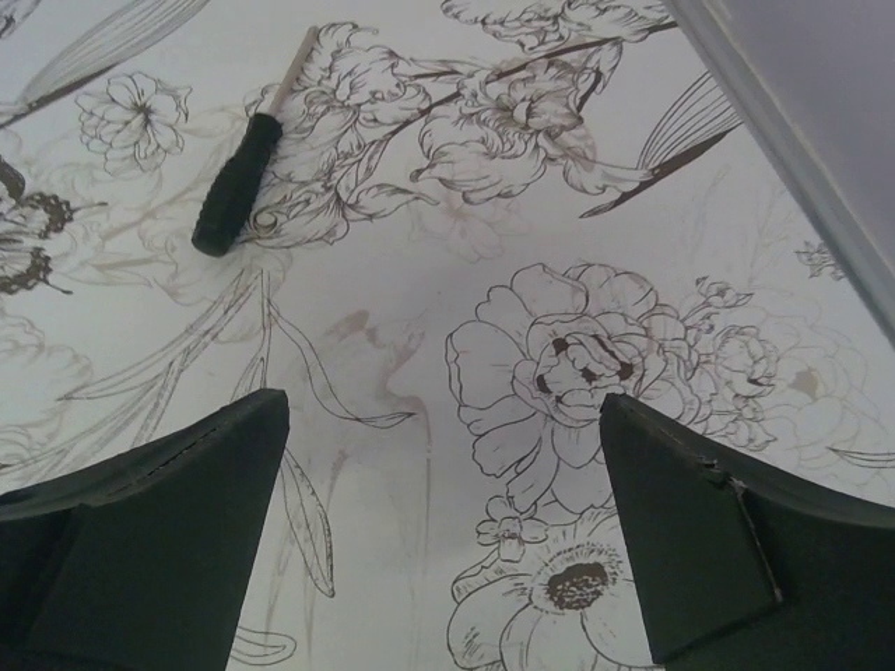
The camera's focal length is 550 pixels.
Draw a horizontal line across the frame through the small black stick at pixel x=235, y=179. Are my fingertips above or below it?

The fingertips appear below the small black stick at pixel x=235, y=179 in the frame.

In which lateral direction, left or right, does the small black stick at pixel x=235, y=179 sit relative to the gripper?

I'm going with left.

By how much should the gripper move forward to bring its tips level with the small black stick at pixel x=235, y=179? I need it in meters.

Around 0.127 meters forward.

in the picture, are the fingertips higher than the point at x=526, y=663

Yes.

